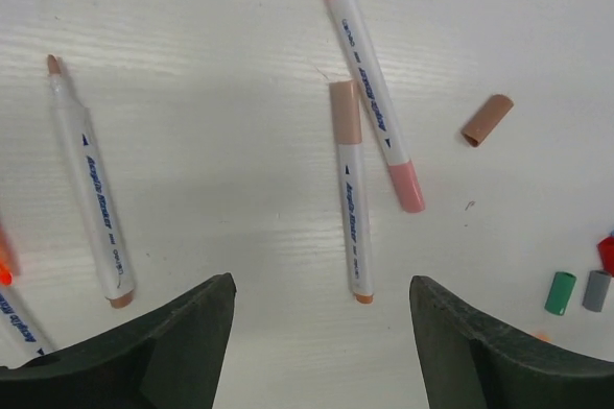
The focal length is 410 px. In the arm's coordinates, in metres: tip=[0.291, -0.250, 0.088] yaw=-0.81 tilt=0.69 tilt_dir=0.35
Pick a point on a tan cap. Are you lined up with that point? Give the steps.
Tan cap: at (346, 114)
Spot straight below the gripper: (282, 233)
Offset right in the image ≈ 0.032 m
Offset up in the image ≈ 0.062 m
Image right, in the arm's axes = (cos(yaw), sin(yaw)) = (cos(-0.81), sin(-0.81)) = (0.689, -0.724)
Image up, in the arm's axes = (-sin(yaw), cos(yaw)) = (0.724, 0.689)
Move = offset right × image right + offset up × image up = 0.032 × (0.689, -0.724) + 0.062 × (0.724, 0.689) = (0.067, 0.020) m
New position = tip + move = (0.291, -0.250) + (0.067, 0.020) = (0.358, -0.230) m
Length of the move = √(0.067² + 0.020²) = 0.070 m
Lined up (within 0.02 m)? 0.070 ≥ 0.02, so no
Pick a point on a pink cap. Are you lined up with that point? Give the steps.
Pink cap: at (406, 188)
Spot straight below the gripper: (282, 233)
Offset right in the image ≈ 0.068 m
Offset up in the image ≈ 0.022 m
Image right, in the arm's axes = (cos(yaw), sin(yaw)) = (cos(-0.81), sin(-0.81)) = (0.689, -0.724)
Image up, in the arm's axes = (-sin(yaw), cos(yaw)) = (0.724, 0.689)
Move = offset right × image right + offset up × image up = 0.068 × (0.689, -0.724) + 0.022 × (0.724, 0.689) = (0.063, -0.034) m
New position = tip + move = (0.291, -0.250) + (0.063, -0.034) = (0.354, -0.284) m
Length of the move = √(0.063² + (-0.034)²) = 0.072 m
Lined up (within 0.02 m)? 0.072 ≥ 0.02, so no
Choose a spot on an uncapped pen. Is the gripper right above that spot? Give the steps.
Uncapped pen: at (89, 182)
Spot straight below the gripper: (282, 233)
Offset right in the image ≈ -0.086 m
Offset up in the image ≈ 0.033 m
Image right, in the arm's axes = (cos(yaw), sin(yaw)) = (cos(-0.81), sin(-0.81)) = (0.689, -0.724)
Image up, in the arm's axes = (-sin(yaw), cos(yaw)) = (0.724, 0.689)
Move = offset right × image right + offset up × image up = -0.086 × (0.689, -0.724) + 0.033 × (0.724, 0.689) = (-0.035, 0.085) m
New position = tip + move = (0.291, -0.250) + (-0.035, 0.085) = (0.256, -0.165) m
Length of the move = √((-0.035)² + 0.085²) = 0.092 m
Lined up (within 0.02 m)? 0.092 ≥ 0.02, so no
